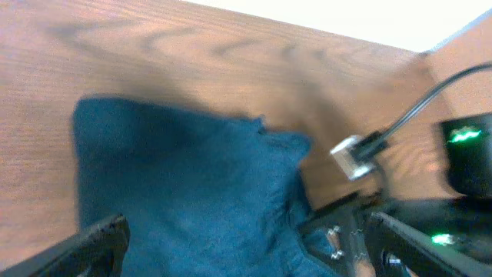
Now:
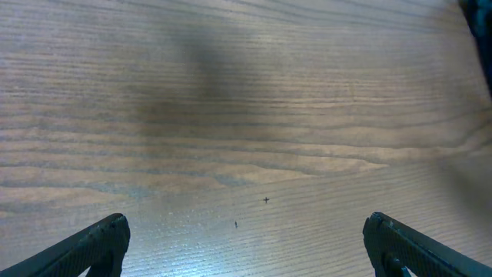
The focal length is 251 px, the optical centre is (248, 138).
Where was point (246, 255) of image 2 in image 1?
out of view
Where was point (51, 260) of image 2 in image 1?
on the gripper
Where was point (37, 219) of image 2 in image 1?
out of view
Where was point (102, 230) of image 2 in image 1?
on the gripper
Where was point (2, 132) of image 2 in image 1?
out of view
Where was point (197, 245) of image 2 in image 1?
out of view
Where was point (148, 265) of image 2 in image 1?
out of view
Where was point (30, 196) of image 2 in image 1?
out of view
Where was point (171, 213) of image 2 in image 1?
out of view
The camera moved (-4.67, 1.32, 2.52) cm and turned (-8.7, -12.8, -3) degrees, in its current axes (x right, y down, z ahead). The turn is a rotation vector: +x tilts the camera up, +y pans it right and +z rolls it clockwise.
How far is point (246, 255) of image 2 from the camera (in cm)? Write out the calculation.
In image 1: out of view, so can't triangulate
Estimated depth ≈ 23.5 cm
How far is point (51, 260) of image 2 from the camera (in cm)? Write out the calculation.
In image 1: it moves with the camera, so can't triangulate
Estimated depth ≈ 6.1 cm
